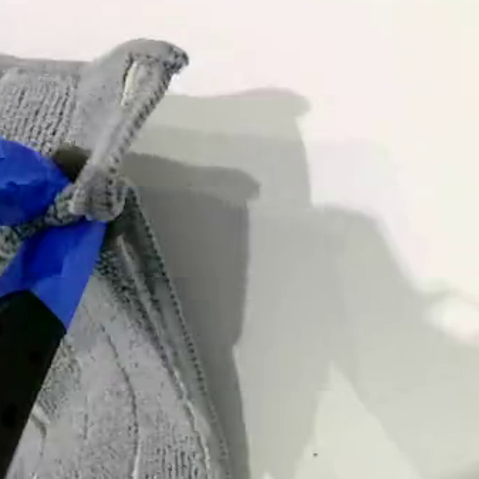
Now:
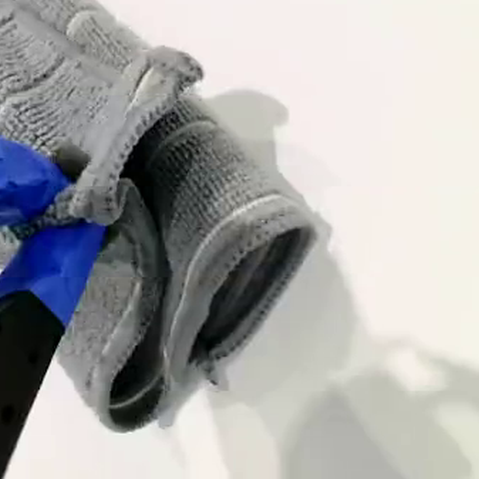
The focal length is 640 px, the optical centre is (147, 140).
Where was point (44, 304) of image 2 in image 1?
on the gripper
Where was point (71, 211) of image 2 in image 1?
moved
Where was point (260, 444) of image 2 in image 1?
out of view
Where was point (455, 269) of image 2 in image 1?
out of view
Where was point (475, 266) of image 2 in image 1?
out of view
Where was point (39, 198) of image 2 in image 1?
on the gripper
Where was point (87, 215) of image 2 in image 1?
moved
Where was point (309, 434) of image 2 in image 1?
out of view
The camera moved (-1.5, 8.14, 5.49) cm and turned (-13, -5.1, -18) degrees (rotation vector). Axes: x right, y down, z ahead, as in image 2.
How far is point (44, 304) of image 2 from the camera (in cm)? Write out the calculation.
Match in image 1: it moves with the camera, so can't triangulate
Estimated depth ≈ 10.1 cm
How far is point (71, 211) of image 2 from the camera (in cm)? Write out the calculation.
Match in image 1: it moved, so can't triangulate
Estimated depth ≈ 12.0 cm
